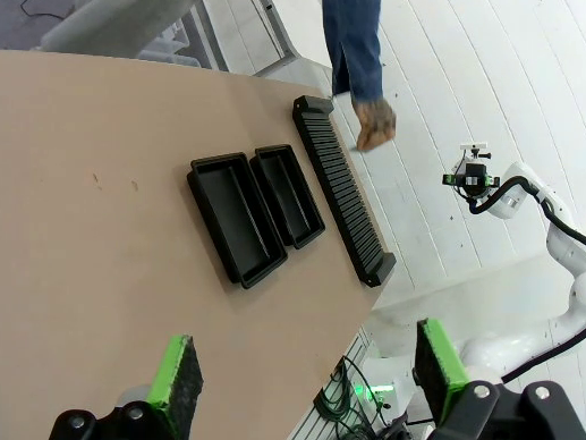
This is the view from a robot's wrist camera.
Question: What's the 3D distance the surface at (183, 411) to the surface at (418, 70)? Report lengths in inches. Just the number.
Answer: 85

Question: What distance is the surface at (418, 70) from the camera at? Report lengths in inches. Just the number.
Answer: 78

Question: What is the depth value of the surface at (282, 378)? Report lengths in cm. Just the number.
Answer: 59

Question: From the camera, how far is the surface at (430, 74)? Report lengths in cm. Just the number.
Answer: 195

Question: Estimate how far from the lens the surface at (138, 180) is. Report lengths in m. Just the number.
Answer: 0.49

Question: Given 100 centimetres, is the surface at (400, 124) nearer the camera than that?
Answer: no

